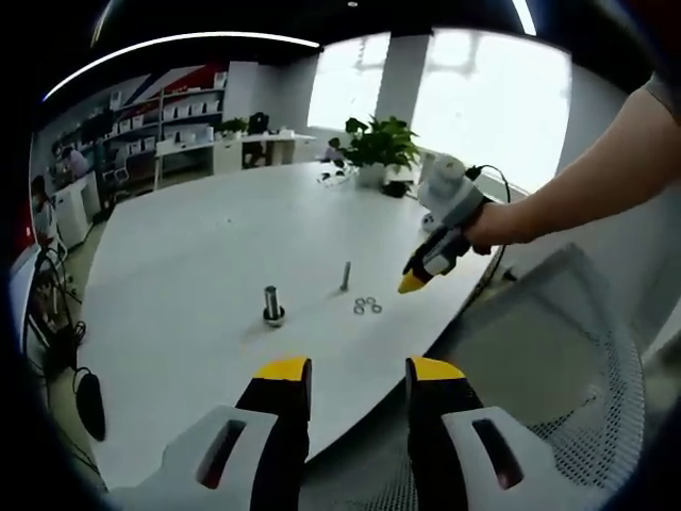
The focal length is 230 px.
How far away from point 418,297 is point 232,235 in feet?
1.552

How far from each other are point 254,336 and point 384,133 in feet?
3.109

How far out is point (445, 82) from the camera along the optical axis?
1.902 meters

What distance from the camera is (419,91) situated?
209.0 centimetres

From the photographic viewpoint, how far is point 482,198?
0.234 m

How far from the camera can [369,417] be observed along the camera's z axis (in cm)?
24.1

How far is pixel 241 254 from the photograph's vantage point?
461 mm

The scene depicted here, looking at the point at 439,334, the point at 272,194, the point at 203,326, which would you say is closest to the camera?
the point at 203,326

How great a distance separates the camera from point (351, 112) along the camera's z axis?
317.3 centimetres

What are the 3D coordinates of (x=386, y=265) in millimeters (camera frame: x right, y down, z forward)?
(73, 13, 517)

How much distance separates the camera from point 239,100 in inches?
145.46

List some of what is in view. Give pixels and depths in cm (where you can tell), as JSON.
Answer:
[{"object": "potted plant", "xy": [376, 148], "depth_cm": 91.4}, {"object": "grey mesh chair", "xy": [543, 362]}, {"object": "washers", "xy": [370, 301], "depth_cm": 41.2}]

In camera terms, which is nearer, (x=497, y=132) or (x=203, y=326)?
(x=203, y=326)

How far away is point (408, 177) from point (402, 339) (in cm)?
103.5

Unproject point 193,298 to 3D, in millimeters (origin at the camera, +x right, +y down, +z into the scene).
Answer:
(-296, 71, 331)

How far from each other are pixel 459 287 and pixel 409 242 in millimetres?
206

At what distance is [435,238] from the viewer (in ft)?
1.083

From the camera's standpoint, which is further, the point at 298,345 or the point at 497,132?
the point at 497,132
